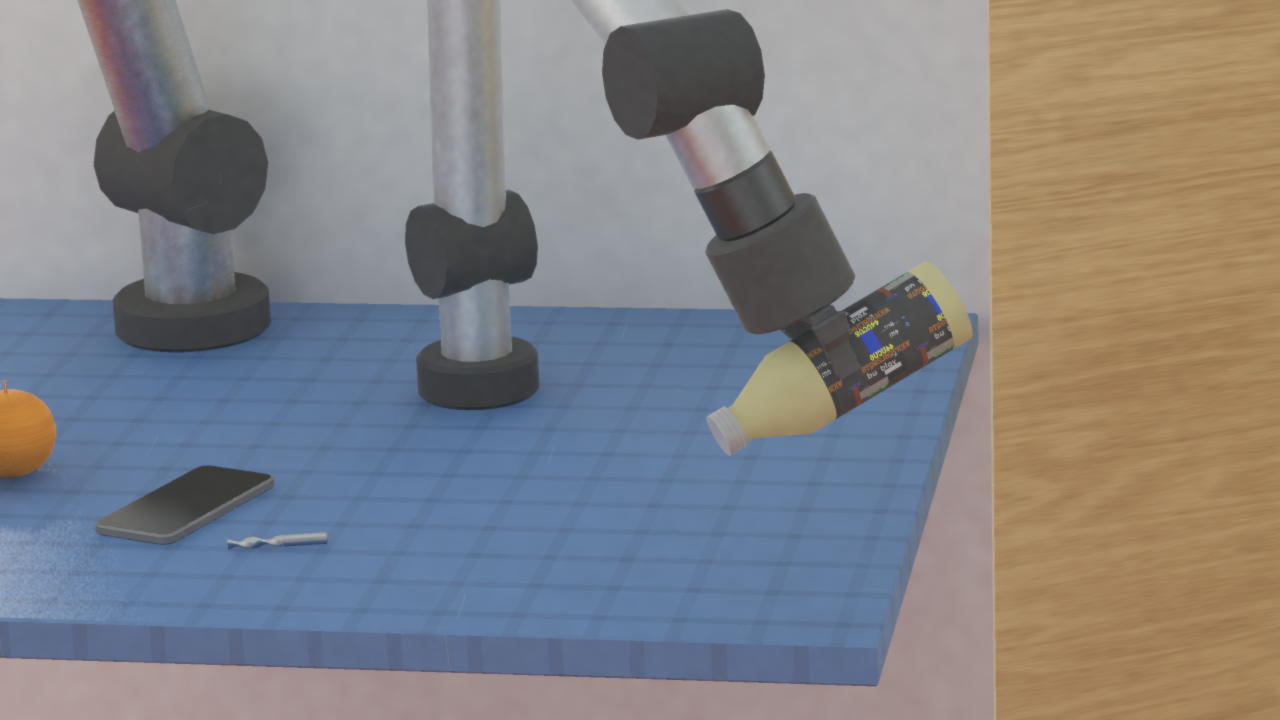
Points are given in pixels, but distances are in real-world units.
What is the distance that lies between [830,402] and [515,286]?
2.586ft

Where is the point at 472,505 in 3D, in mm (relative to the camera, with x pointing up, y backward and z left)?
(-106, -2772, 122)

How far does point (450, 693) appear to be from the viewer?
3.37 m

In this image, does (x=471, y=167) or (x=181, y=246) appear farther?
(x=181, y=246)

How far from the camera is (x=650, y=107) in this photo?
7.987 ft

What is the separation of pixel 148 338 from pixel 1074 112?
2.652 ft

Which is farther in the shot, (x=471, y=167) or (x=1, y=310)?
(x=1, y=310)

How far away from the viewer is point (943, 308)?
2.51m

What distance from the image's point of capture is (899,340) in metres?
2.50

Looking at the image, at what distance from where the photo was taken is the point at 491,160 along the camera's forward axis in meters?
2.94

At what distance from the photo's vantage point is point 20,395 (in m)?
2.86

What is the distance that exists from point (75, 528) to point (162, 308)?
1.429 ft

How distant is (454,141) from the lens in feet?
9.62

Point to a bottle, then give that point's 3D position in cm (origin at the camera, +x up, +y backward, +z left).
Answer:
[879,345], at (1.0, -250.0, -15.8)

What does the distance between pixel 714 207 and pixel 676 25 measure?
0.400ft

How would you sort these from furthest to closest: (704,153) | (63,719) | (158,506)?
(63,719)
(158,506)
(704,153)

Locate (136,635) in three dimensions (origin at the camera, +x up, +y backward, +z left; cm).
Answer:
(-18.7, -257.6, 34.2)

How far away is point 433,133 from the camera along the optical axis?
2947mm
